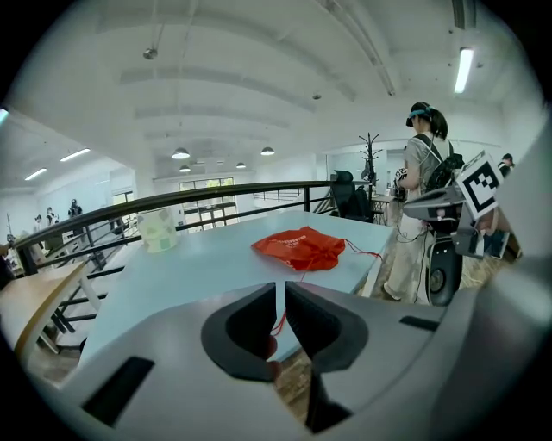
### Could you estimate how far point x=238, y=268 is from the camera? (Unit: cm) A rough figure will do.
37

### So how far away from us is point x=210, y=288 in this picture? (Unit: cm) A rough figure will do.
28

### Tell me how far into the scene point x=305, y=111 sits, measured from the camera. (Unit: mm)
3738

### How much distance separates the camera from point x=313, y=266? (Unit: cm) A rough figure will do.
32

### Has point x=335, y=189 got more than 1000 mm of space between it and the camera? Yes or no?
yes

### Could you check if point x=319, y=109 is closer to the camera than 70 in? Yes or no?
no

